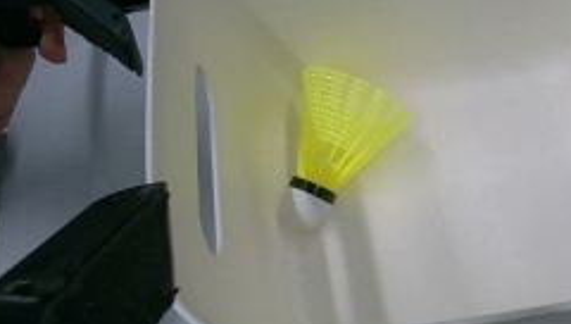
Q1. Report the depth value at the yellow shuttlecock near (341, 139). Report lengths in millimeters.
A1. About 270 millimetres.

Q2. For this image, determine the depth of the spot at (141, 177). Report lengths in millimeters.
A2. About 329 millimetres.

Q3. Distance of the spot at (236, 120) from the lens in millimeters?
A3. About 255 millimetres.

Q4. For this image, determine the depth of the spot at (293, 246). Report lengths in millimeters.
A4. About 283 millimetres.

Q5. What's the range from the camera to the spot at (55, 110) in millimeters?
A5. About 364 millimetres.

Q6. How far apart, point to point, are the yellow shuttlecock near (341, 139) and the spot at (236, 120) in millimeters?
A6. About 55 millimetres.

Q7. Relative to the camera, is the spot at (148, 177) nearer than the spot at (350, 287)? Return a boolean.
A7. True

